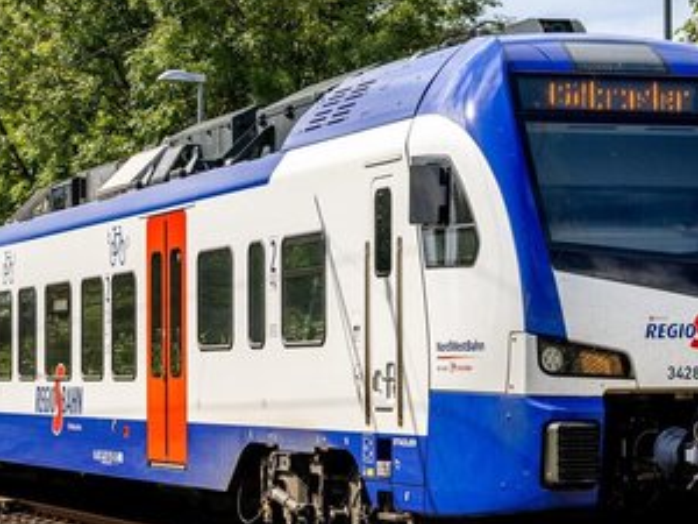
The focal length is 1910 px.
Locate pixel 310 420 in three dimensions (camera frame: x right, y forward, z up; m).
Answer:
(-0.27, 13.55, -1.12)

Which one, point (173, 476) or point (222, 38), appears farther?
point (222, 38)

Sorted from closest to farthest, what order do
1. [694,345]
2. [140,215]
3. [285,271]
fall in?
[694,345] → [285,271] → [140,215]

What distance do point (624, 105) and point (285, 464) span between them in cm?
390

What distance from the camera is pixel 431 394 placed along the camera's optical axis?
11892 millimetres

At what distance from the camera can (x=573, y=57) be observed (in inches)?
480

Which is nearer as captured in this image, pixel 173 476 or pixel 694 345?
pixel 694 345

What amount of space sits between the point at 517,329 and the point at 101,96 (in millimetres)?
31094

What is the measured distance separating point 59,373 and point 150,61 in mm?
20536

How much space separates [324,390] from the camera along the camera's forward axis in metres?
13.3

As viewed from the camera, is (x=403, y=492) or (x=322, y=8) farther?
(x=322, y=8)

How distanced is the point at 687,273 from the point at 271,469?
13.6 feet

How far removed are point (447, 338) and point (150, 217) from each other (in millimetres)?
5653

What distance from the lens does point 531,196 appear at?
37.3 ft

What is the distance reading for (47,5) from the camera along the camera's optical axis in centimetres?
4234

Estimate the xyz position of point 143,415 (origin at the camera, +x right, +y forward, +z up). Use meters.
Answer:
(-1.80, 16.68, -1.34)

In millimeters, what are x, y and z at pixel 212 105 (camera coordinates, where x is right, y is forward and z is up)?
(-2769, 38887, 3172)

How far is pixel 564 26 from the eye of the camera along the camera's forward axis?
13600mm

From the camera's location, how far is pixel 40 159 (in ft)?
140

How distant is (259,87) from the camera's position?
38.9m

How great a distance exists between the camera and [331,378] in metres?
13.3

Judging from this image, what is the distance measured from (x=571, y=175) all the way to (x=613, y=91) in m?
0.76

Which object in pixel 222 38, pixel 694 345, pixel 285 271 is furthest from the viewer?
pixel 222 38
